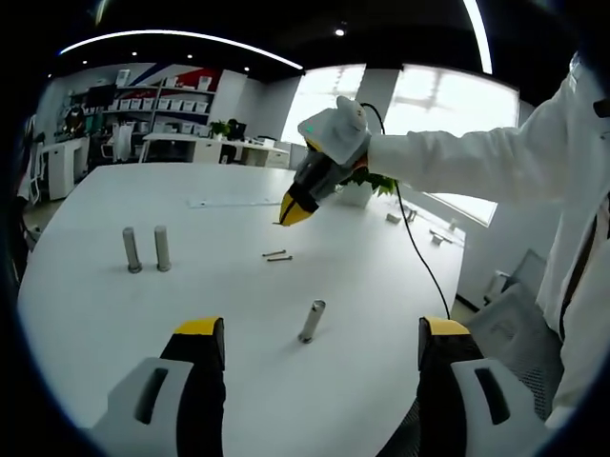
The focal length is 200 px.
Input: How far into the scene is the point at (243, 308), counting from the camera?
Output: 23.4cm.
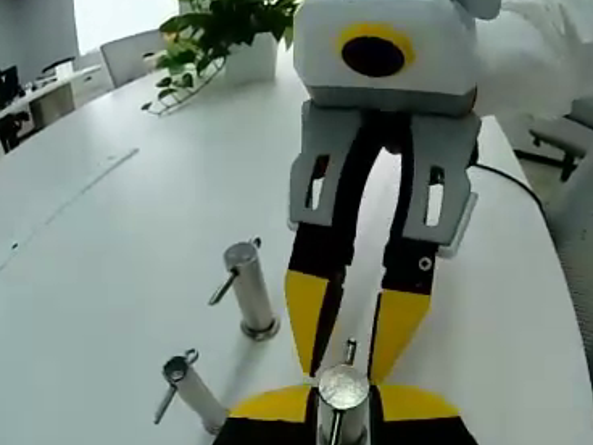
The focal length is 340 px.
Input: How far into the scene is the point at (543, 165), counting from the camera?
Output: 182.7cm.
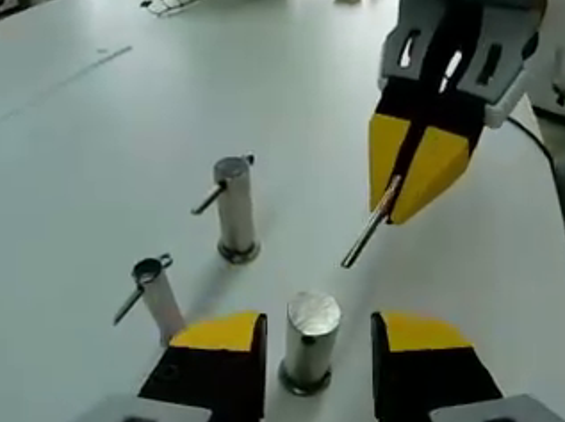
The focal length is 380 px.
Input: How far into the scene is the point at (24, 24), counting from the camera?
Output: 64.9cm.
